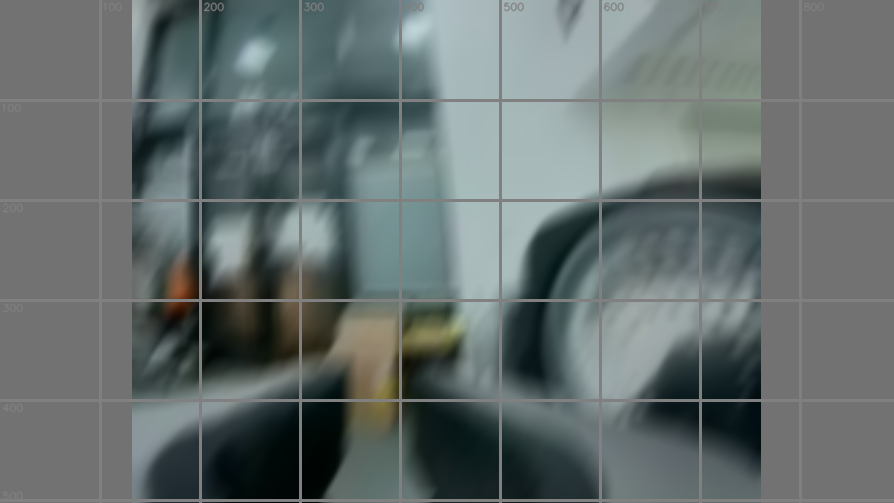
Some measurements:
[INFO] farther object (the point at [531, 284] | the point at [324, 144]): the point at [324, 144]
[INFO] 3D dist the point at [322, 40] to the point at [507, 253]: 2.82 m
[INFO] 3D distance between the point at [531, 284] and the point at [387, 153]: 2.83 m
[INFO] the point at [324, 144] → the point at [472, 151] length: 1.39 m
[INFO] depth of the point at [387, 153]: 2.89 m
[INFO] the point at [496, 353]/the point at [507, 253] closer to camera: the point at [496, 353]
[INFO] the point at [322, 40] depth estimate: 2.80 m
